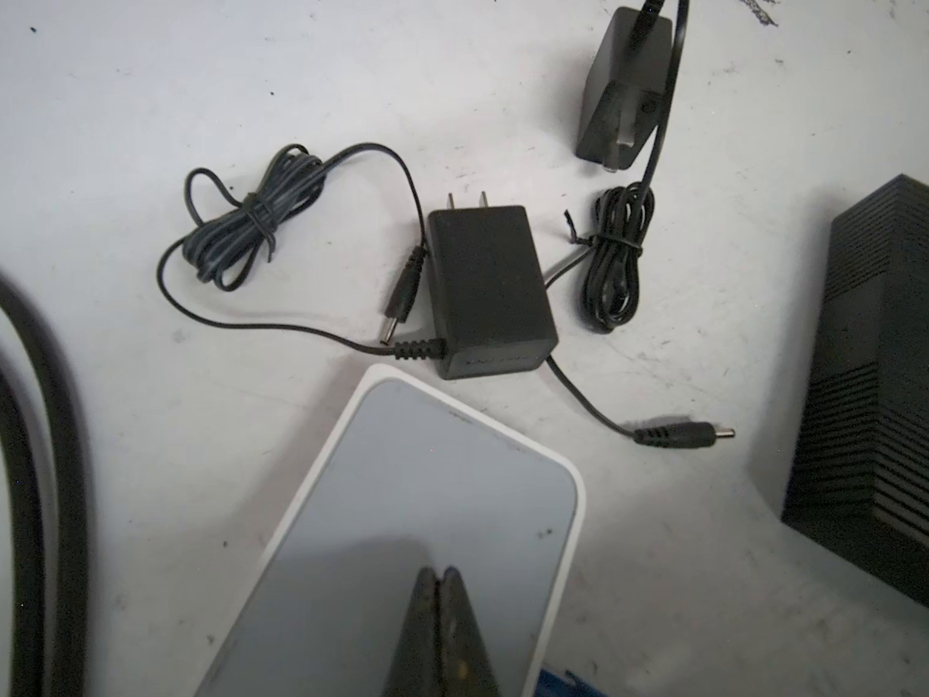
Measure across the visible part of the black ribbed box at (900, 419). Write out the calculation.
Physical size: about 14.3 cm
Endpoints: (900, 175), (900, 590)
Apparent size = 590 - 175 = 415 px
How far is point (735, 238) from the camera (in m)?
0.177
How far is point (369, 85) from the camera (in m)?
0.187
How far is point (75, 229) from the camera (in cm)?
14.7
